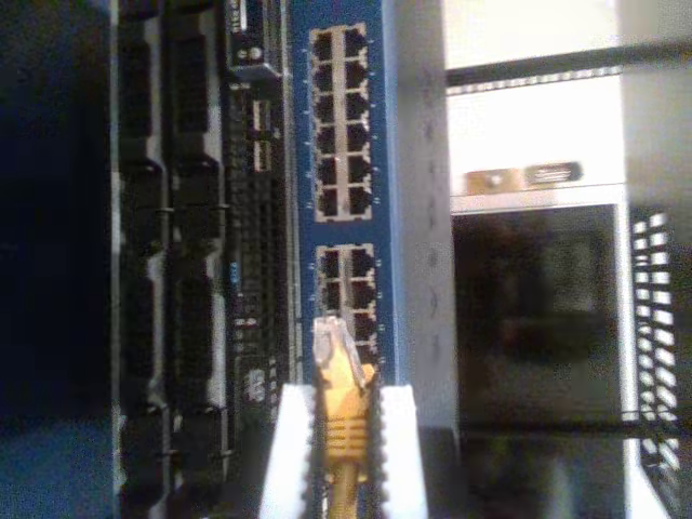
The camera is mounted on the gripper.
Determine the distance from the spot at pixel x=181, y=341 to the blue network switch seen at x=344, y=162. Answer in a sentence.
As the crow flies, the spot at pixel x=181, y=341 to the blue network switch seen at x=344, y=162 is 11.0 cm.

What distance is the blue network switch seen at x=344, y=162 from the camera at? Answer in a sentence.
In camera coordinates, the blue network switch seen at x=344, y=162 has a depth of 29.8 cm.

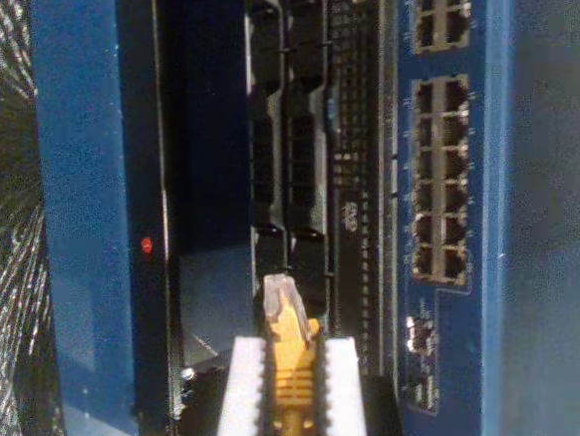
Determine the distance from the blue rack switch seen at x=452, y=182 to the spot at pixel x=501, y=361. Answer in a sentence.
As the crow flies, the blue rack switch seen at x=452, y=182 to the spot at pixel x=501, y=361 is 8.3 cm.

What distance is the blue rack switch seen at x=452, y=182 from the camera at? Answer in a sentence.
In camera coordinates, the blue rack switch seen at x=452, y=182 has a depth of 26.1 cm.

